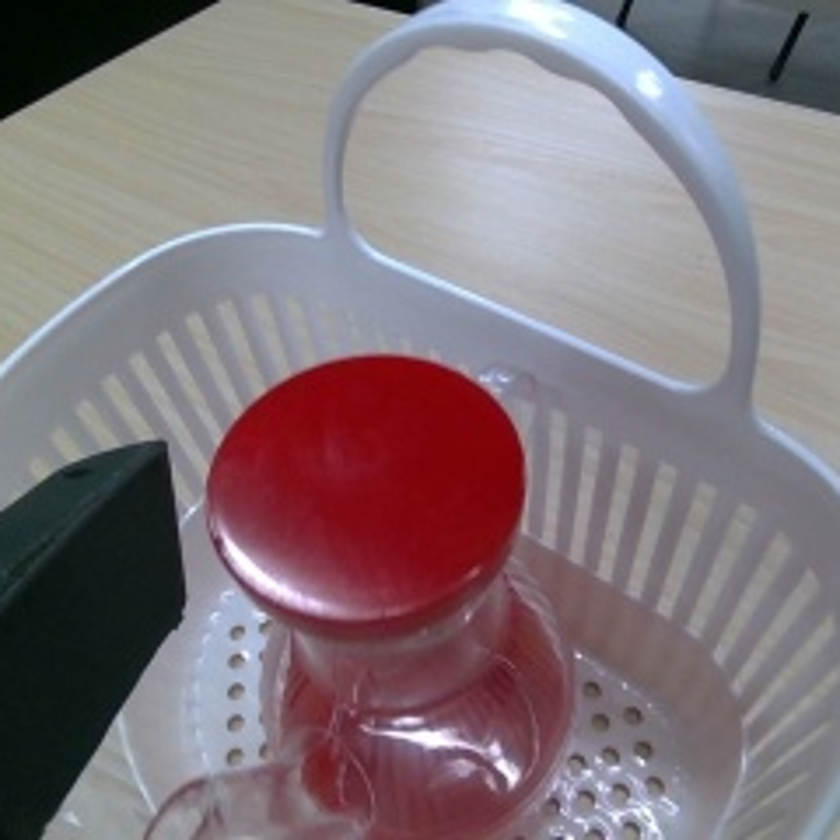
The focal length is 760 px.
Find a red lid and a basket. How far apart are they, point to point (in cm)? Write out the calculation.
Red lid: pixel (369, 467), depth ≈ 10.3 cm
Basket: pixel (701, 551), depth ≈ 15.4 cm
Offset in the image plane ≈ 6.4 cm
Depth offset = 15.4 - 10.3 = 5.1 cm
Straight-line distance = √(offset in the image plane² + depth offset²) = √(6.4² + 5.1²) = 8.2 cm
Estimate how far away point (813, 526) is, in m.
0.124
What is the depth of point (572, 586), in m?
0.194
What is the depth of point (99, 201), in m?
0.361
